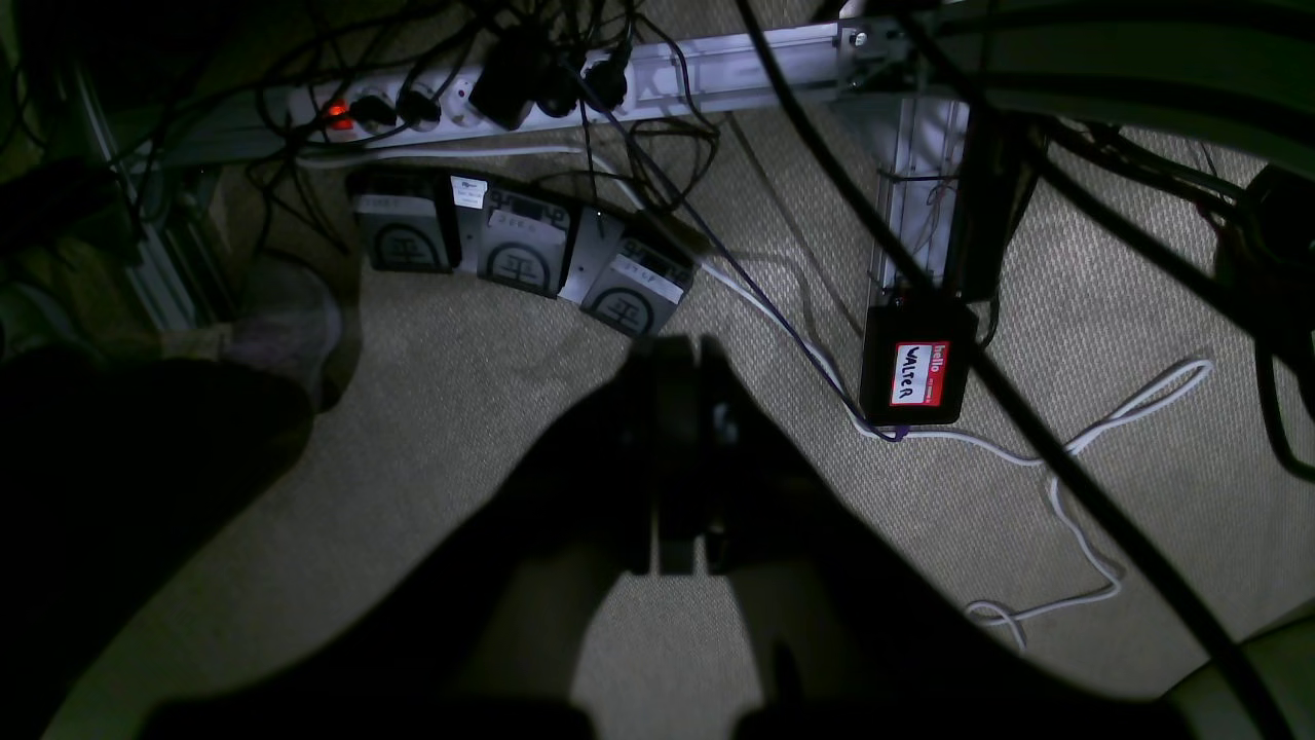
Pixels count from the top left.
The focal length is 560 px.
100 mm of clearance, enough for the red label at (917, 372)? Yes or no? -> Yes
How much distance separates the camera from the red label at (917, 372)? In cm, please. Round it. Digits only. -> 54
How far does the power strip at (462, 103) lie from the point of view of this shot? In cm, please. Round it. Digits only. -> 43
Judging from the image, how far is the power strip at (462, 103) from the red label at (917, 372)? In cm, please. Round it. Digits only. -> 46
